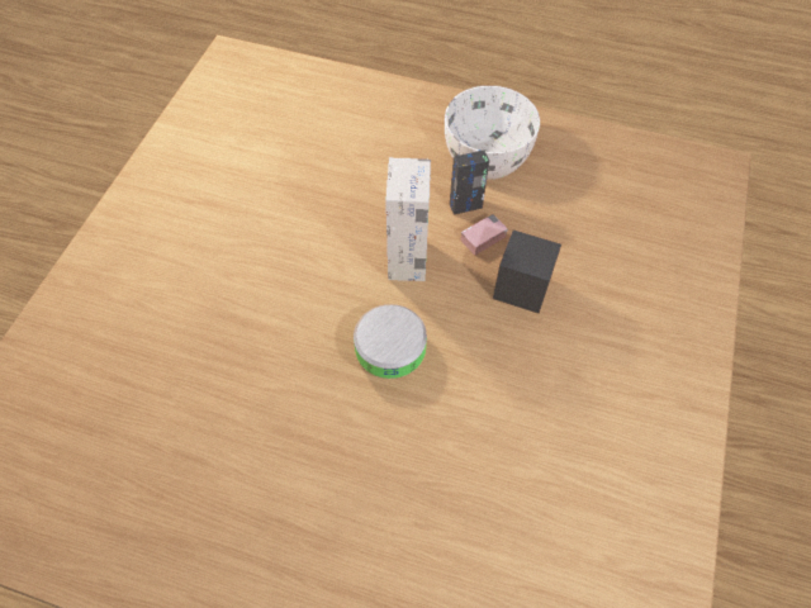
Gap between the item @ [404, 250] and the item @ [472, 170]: 58 millimetres
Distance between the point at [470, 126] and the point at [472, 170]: 169 millimetres
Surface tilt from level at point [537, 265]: 0 degrees
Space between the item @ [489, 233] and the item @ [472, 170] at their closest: 26 millimetres
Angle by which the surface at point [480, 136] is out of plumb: 89 degrees
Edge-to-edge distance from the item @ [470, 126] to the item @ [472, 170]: 20 millimetres
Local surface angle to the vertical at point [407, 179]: 90 degrees
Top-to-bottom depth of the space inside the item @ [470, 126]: 65 millimetres
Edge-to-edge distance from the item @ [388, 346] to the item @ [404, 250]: 55 millimetres
